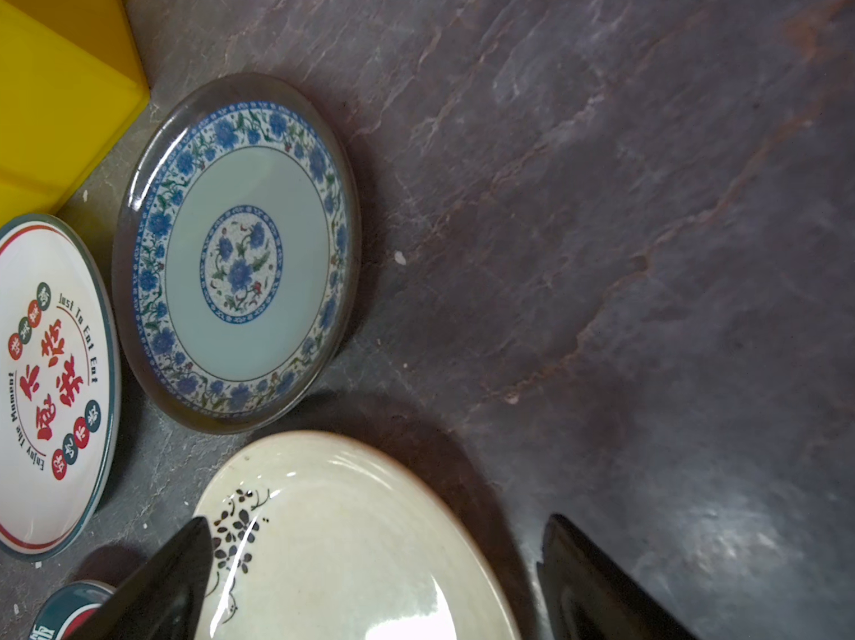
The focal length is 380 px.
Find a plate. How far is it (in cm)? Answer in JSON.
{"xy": [237, 232], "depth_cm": 18.6}
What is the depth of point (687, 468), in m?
0.110
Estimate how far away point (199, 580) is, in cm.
8.9
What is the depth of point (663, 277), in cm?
11.4
